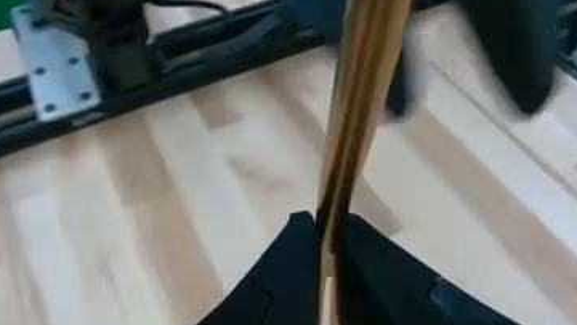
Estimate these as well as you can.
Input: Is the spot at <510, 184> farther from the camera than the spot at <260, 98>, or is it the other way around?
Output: spot at <260, 98>
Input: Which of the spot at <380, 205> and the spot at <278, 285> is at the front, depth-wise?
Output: spot at <278, 285>
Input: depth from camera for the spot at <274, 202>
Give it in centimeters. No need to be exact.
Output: 39
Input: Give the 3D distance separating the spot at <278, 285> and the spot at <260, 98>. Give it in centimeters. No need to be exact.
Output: 40
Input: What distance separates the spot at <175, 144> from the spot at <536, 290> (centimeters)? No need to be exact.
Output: 28
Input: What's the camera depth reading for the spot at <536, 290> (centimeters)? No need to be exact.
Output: 34
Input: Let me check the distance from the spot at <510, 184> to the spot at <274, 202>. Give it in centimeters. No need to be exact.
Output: 18
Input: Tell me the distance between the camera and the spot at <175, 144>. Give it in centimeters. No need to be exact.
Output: 43
